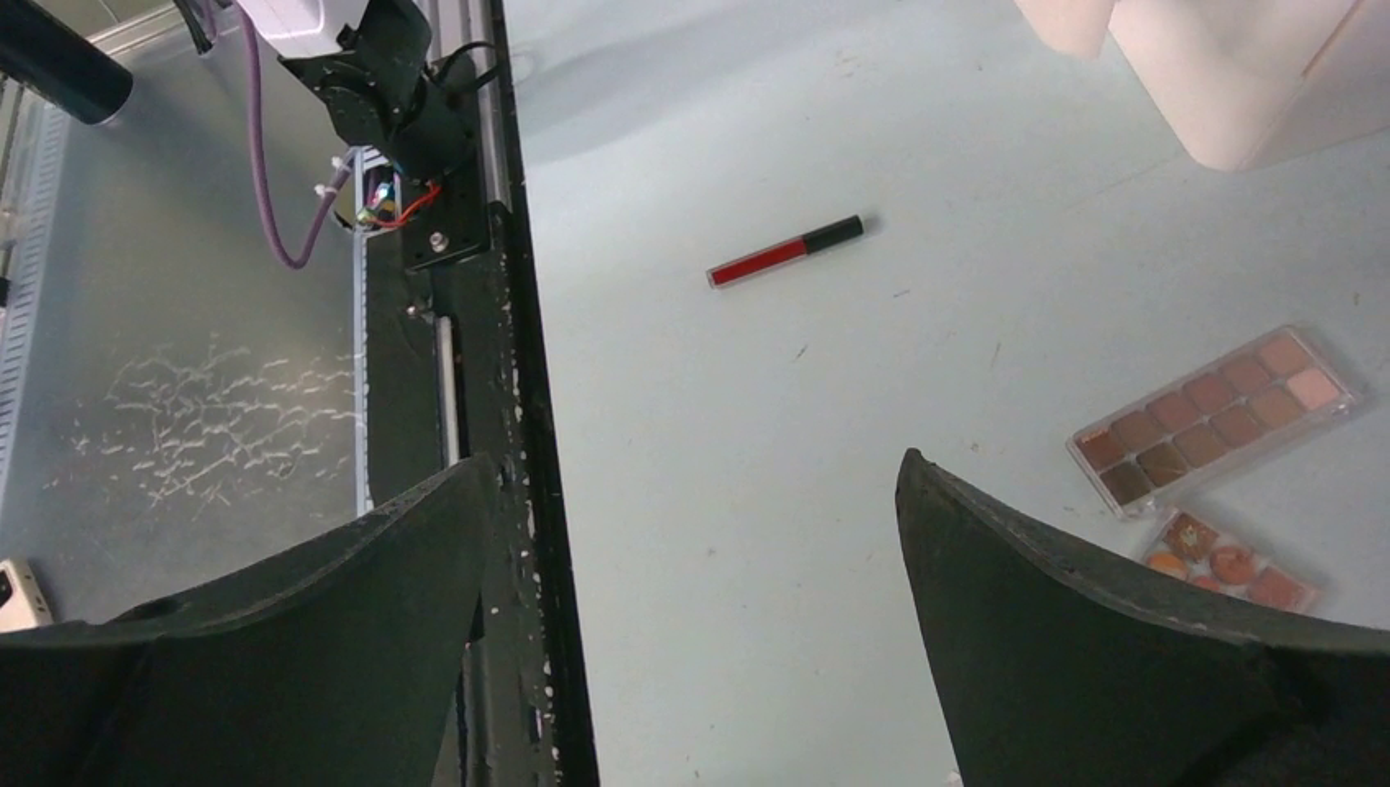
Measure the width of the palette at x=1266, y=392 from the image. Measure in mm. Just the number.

51

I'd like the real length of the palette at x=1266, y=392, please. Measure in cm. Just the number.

13.4

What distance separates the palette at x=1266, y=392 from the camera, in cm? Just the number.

36.6

